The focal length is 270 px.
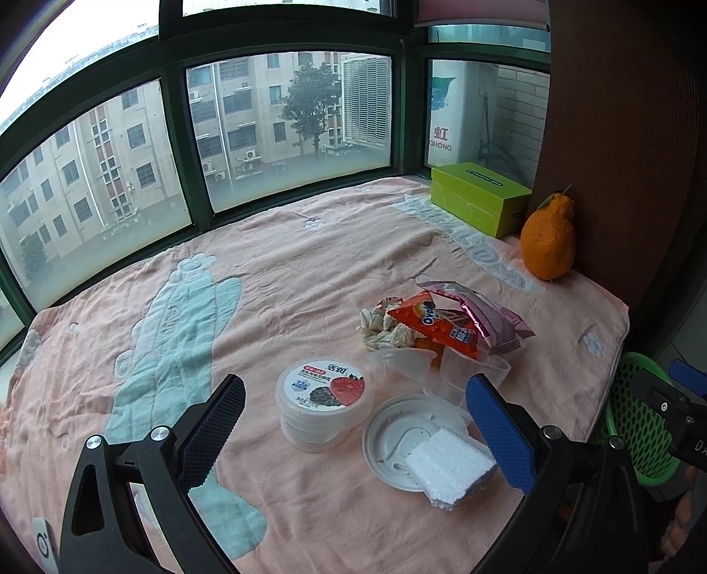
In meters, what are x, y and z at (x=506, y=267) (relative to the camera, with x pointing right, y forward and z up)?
(0.265, 0.416, 0.057)

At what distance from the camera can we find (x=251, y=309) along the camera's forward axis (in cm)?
36.3

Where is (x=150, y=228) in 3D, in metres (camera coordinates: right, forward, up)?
(-0.477, 0.494, 0.171)

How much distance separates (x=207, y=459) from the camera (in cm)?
6.9

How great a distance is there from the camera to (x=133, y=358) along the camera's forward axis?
296mm

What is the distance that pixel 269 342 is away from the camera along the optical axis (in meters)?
0.32

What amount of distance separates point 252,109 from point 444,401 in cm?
67.1

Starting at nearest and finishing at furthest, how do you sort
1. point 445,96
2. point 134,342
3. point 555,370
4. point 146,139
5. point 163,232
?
point 555,370 < point 134,342 < point 146,139 < point 163,232 < point 445,96

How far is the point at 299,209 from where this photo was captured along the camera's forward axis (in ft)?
1.95

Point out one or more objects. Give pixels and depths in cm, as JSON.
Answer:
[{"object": "yogurt tub", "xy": [325, 400], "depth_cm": 22.1}, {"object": "round plastic lid", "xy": [393, 437], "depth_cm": 22.6}, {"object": "pink wrapper", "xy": [486, 318], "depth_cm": 24.8}, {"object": "orange wrapper", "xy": [431, 325], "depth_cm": 23.0}, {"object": "white foam block", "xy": [449, 468], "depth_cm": 16.4}]

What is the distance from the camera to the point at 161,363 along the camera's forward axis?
0.29 meters

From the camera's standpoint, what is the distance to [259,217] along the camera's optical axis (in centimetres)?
56.7

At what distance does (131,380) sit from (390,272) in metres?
0.42

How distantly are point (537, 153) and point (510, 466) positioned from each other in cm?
127.0

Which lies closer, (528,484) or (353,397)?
(528,484)

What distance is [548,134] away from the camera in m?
0.32

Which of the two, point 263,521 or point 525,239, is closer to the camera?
point 263,521

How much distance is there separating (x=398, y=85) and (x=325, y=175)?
362 mm
